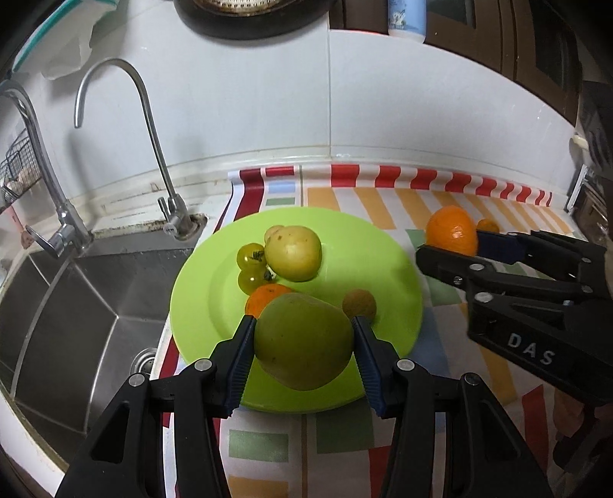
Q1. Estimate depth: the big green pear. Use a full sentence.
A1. The camera is separated from the big green pear by 4 inches.

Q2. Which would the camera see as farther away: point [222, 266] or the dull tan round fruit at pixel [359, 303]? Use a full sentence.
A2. Of point [222, 266] and the dull tan round fruit at pixel [359, 303], the more distant from the viewpoint is point [222, 266].

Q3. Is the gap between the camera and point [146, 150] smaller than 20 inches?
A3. Yes

